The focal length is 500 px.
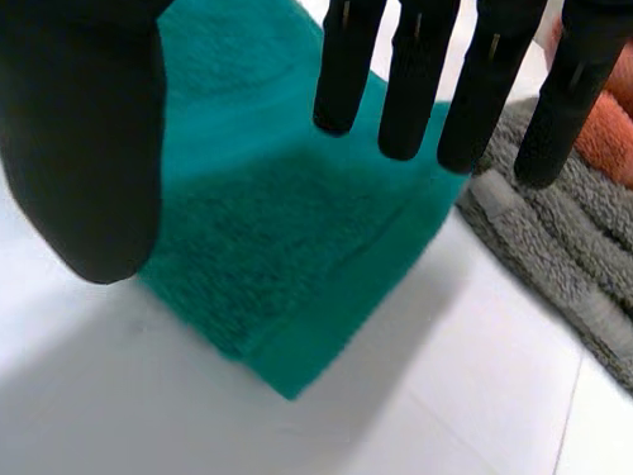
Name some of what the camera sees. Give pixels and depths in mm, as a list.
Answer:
- grey towel [603, 274]: 210 mm

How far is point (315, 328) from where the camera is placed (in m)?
0.165

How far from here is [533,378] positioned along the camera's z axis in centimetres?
20.0

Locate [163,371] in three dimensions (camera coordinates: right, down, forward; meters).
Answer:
(-0.041, 0.036, 0.136)

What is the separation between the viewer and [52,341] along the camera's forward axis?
12.9cm

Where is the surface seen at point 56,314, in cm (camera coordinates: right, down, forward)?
(-6.8, 2.0, 13.3)

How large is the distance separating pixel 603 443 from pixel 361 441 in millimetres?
117

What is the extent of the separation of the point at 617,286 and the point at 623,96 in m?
0.080

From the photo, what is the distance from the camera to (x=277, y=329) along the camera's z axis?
0.519 feet

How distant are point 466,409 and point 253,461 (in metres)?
0.083

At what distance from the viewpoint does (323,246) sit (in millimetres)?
187

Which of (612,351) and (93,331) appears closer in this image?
(93,331)

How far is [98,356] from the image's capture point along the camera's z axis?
131mm

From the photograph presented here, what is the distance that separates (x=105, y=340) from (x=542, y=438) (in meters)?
0.158

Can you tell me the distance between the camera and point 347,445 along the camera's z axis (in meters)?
0.146

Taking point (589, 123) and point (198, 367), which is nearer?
point (198, 367)

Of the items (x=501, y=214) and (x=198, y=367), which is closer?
(x=198, y=367)

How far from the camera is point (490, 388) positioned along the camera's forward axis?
0.186 meters
